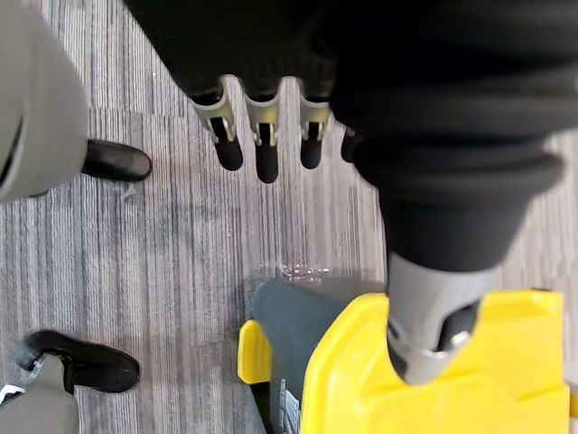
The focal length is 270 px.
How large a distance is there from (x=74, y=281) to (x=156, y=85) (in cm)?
39.6

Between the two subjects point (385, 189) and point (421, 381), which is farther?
point (421, 381)

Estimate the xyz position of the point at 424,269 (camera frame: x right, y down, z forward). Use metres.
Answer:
(0.032, 0.011, 0.068)

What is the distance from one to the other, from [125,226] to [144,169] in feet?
0.370

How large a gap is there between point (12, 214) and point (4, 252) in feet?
0.208

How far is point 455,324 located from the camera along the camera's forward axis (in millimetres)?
77

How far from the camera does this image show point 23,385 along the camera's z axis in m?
0.443

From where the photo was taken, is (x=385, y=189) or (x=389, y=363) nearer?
(x=385, y=189)

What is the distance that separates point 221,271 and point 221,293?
0.045 metres

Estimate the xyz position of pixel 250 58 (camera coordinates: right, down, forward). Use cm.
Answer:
(-1.1, -4.0, 6.6)

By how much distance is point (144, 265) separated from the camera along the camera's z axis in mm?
519

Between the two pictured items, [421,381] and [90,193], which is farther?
[90,193]

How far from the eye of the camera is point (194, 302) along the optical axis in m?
0.549

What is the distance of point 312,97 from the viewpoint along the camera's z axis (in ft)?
0.431

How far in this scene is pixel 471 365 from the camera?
0.777 ft

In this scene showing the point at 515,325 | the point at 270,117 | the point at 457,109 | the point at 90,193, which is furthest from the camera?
the point at 90,193

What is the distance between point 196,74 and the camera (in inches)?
2.92

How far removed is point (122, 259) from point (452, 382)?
53.7cm

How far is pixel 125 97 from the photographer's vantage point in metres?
0.518

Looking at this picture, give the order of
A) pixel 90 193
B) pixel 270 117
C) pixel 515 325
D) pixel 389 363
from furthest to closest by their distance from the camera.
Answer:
pixel 90 193
pixel 515 325
pixel 389 363
pixel 270 117

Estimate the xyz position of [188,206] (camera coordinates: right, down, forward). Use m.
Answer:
(-0.221, -0.038, 0.551)

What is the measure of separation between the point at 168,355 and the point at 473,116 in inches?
24.38

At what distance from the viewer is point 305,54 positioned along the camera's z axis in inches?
2.42
